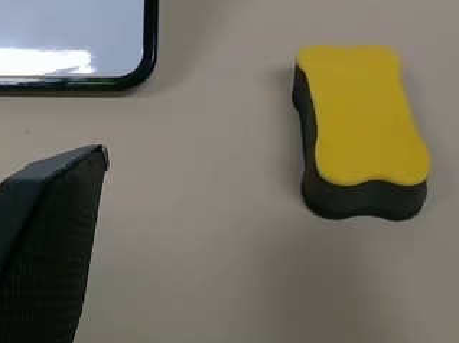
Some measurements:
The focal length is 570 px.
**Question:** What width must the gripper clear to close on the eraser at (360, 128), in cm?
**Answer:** 3.9 cm.

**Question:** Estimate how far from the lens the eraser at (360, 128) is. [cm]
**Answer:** 18.8 cm.

